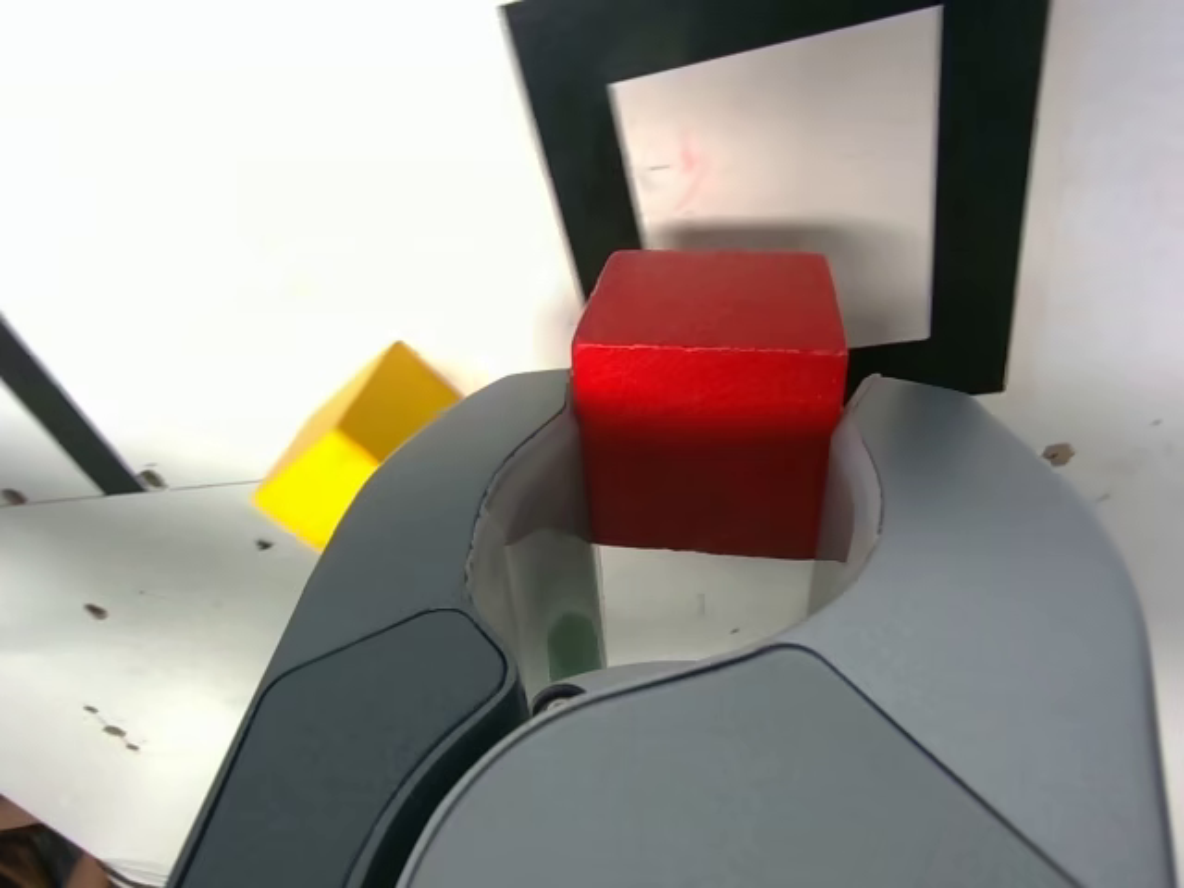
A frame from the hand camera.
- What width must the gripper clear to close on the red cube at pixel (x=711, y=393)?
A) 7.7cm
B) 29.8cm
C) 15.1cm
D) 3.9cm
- D
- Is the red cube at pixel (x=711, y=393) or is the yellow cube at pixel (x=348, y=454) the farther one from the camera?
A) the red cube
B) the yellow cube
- B
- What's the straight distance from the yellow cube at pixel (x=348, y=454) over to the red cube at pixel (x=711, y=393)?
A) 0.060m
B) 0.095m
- B
